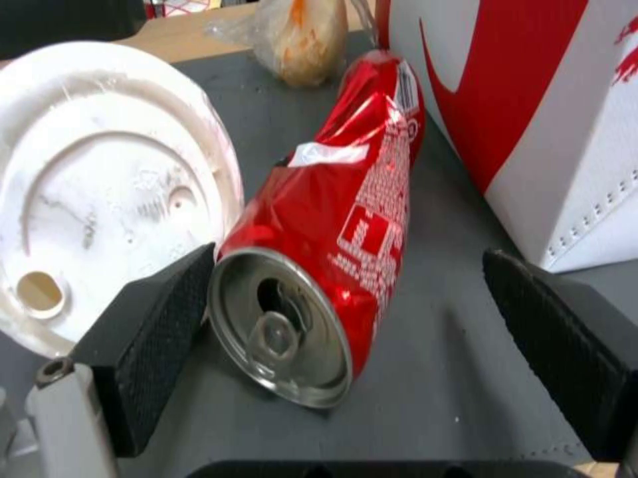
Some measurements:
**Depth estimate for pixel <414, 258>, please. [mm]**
The depth is 165 millimeters.

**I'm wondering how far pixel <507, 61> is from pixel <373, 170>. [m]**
About 0.077 meters apart.

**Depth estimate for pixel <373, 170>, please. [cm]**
It's 12.8 centimeters away.

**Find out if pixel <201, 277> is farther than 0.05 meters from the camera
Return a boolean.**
True

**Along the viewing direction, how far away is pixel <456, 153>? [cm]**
That's 21.0 centimeters.

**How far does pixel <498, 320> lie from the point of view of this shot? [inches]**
5.5 inches or so.

